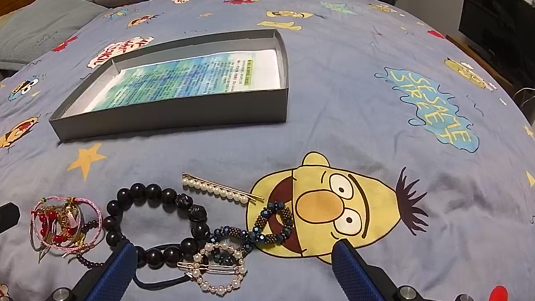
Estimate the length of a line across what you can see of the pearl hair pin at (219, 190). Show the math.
Actual size ≈ 5.9 cm
Edges: (182, 179), (250, 199)
Size in pixels = sqrt((250 - 182)^2 + (199 - 179)^2) = 71 px
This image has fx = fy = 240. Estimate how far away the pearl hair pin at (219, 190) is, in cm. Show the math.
Distance from the camera = focal length * actual size / size in pixels = 240 * 5.9 / 71 = 19.9 cm
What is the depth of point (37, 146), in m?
0.266
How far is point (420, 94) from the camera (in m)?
0.242
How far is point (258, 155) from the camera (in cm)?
19.8
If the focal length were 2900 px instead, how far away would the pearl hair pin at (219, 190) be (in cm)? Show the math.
Distance from the camera = focal length * actual size / size in pixels = 2900 * 5.9 / 71 = 241.0 cm
